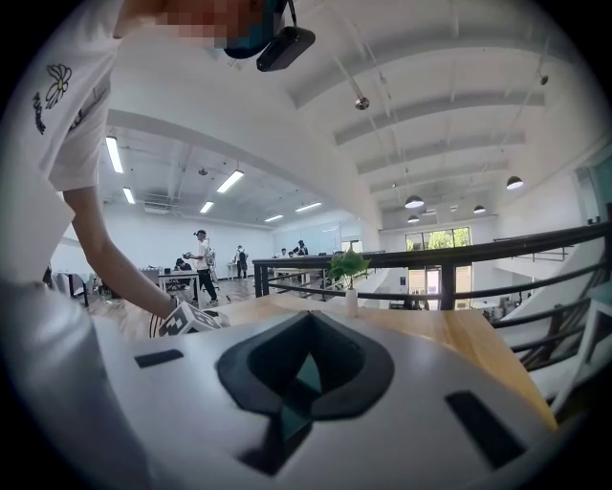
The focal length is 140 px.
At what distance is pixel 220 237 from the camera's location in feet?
18.64

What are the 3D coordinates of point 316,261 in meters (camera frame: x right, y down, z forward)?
(0.040, 0.137, 0.924)

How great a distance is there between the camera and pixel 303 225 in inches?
236.00

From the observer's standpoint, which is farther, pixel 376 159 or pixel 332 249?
pixel 332 249

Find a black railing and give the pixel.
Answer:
[477, 258]

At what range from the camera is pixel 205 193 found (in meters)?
4.58

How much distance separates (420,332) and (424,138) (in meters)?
4.46

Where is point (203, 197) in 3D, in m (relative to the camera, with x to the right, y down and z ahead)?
(-4.253, -1.695, 4.841)

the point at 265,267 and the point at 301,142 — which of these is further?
the point at 301,142

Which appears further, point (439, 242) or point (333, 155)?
point (439, 242)

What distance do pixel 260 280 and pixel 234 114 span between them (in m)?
1.80

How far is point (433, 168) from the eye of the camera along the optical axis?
366.2cm

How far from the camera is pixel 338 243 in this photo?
5.69 m

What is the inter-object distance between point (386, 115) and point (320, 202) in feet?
12.49

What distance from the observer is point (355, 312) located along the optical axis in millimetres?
550

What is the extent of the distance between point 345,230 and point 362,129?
364.8cm

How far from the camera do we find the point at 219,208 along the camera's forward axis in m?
5.46

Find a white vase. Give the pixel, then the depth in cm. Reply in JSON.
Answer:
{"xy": [351, 303], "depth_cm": 55.2}

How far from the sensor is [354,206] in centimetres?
373.0
